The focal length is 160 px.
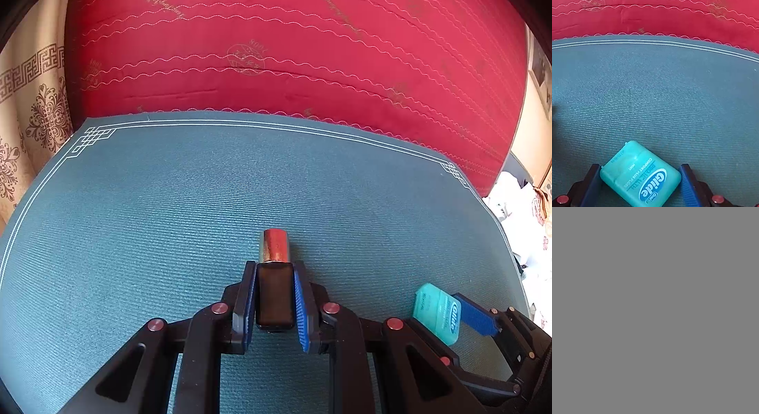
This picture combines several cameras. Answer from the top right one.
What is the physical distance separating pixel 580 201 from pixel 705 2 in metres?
0.441

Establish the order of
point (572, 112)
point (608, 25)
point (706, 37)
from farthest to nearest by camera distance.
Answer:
point (706, 37), point (608, 25), point (572, 112)

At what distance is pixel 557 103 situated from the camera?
172 millimetres

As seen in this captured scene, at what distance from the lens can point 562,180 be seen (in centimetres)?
10.8

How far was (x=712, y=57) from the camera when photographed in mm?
284

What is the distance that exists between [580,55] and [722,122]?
249 millimetres

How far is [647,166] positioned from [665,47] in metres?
0.241

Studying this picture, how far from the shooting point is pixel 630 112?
0.554ft

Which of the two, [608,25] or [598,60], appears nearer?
[598,60]

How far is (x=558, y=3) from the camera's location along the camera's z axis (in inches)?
12.03

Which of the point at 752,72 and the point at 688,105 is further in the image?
the point at 752,72

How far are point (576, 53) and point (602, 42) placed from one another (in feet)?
0.192

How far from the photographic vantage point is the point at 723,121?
0.561 ft

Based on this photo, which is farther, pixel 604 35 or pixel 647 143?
pixel 604 35

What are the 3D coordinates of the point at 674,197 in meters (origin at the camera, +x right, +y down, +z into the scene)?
(0.016, 0.071, 0.109)

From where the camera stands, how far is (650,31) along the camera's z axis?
0.382m

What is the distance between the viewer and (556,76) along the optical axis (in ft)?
0.698

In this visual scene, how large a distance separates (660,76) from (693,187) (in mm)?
161

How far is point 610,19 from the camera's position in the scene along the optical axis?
1.161 feet

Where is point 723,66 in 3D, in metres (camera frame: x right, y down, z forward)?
(0.119, -0.067, 0.264)

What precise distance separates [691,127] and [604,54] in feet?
0.632

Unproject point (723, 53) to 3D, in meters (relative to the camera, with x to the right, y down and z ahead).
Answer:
(0.140, -0.106, 0.306)

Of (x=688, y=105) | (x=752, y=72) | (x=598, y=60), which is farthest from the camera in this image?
(x=752, y=72)
